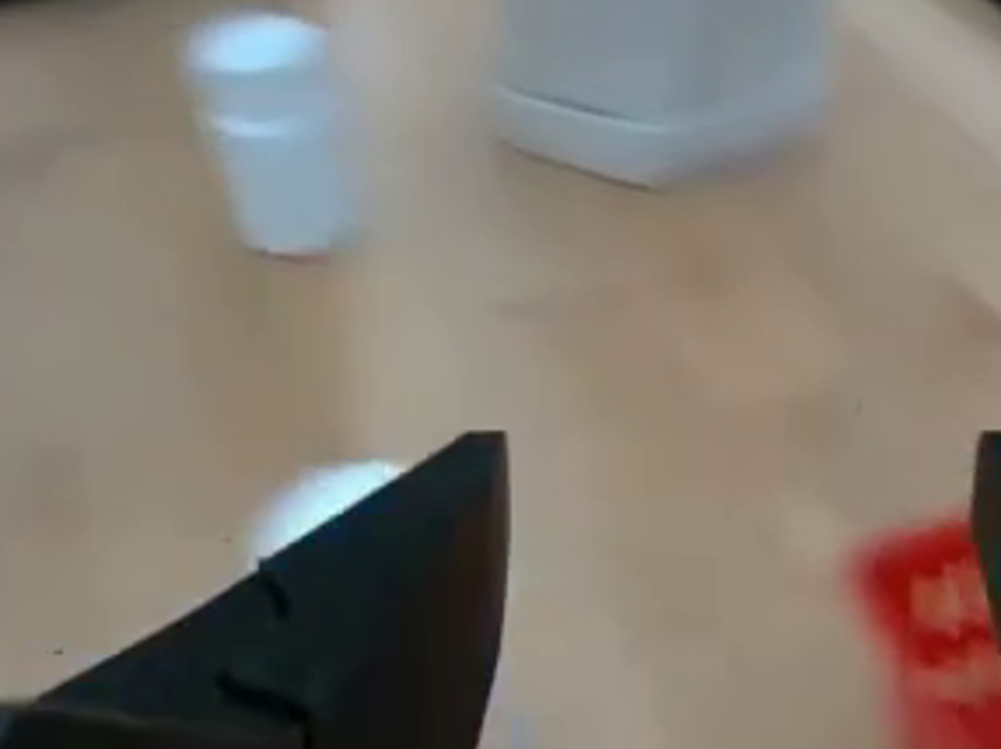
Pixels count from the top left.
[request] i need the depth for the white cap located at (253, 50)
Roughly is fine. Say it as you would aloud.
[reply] Thirty-five centimetres.
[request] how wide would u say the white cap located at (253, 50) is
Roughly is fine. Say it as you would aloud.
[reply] Four centimetres.
